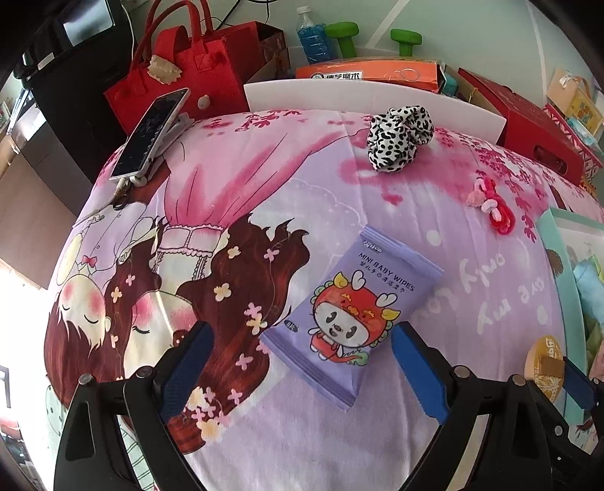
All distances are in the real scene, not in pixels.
> distance from the spot at <194, 103> to the spot at <189, 317>? Roughly is fine. Reply in plain English.
The distance separating the spot at <194, 103> and the spot at <189, 317> is roughly 14 inches.
> distance from the spot at <270, 311> to the spot at <154, 418>? Roughly is fine. Reply in plain English.
The distance separating the spot at <270, 311> and the spot at <154, 418> is roughly 4 inches.
> distance from the spot at <325, 82> to the spot at <167, 96>? Roughly is fine. Reply in plain English.
The distance separating the spot at <325, 82> and the spot at <167, 96> is roughly 10 inches.
> Depth reading at the spot at <154, 418>? Roughly is fine. Reply in plain English.
The range from the camera to the spot at <154, 418> is 2 inches.
